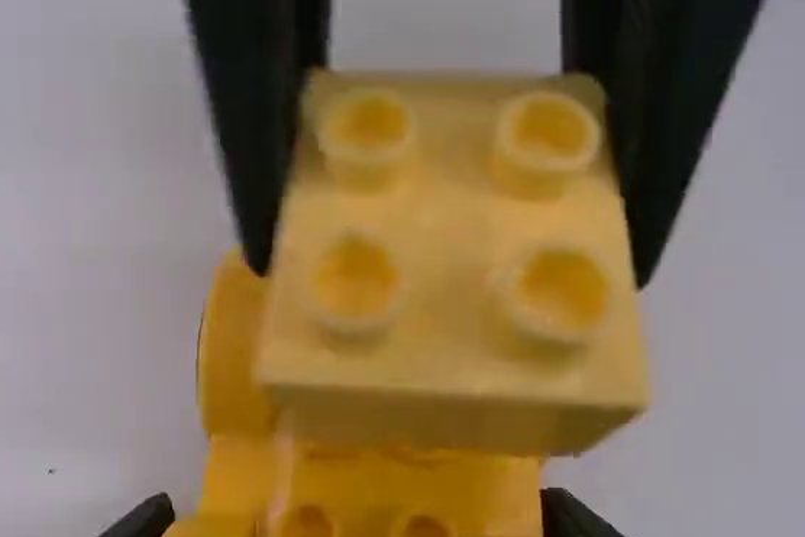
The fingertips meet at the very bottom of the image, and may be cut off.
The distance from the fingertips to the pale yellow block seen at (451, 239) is 61 mm.
